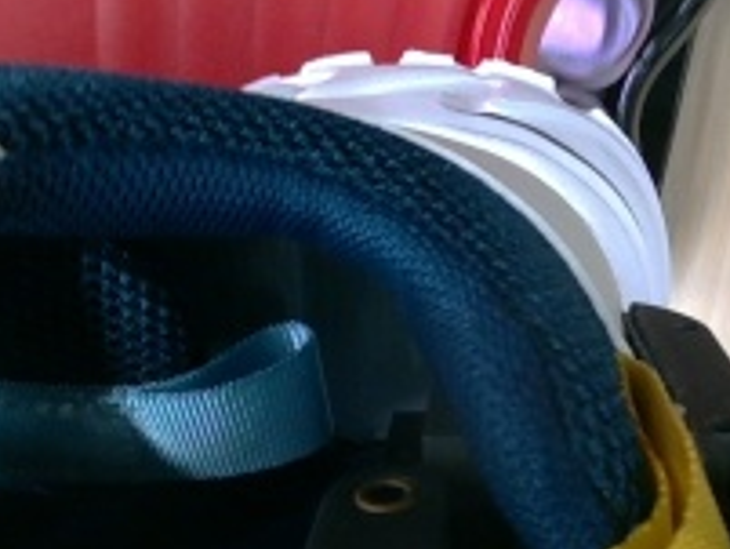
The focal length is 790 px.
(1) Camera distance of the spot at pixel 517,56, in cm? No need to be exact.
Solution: It's 21 cm away.
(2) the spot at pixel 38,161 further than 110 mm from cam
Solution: Nope
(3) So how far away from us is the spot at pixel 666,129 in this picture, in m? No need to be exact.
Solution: 0.48 m, roughly.
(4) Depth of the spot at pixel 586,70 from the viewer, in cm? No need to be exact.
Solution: 37 cm or so.
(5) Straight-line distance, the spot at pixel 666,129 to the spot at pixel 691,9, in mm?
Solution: ~123 mm
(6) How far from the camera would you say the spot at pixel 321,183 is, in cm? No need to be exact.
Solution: That's 8 cm.
